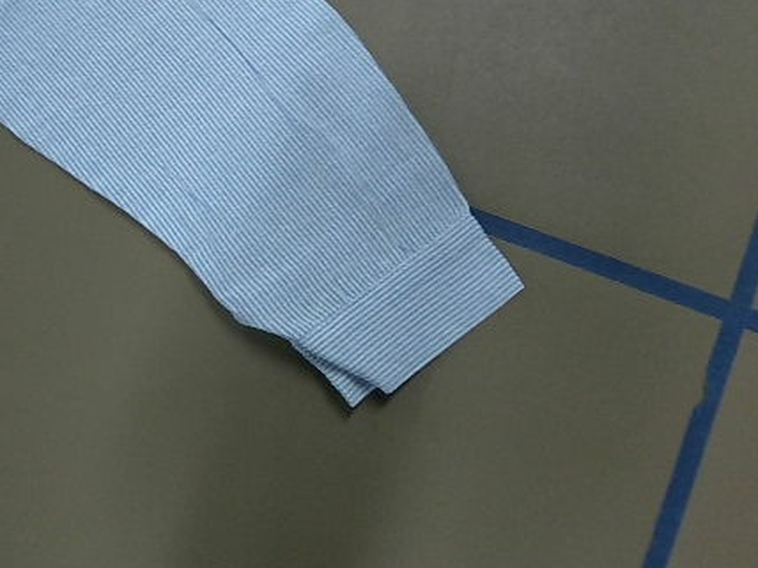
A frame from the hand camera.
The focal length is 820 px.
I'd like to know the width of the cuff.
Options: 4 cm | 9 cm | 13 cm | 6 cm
4 cm
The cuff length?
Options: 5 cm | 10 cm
10 cm
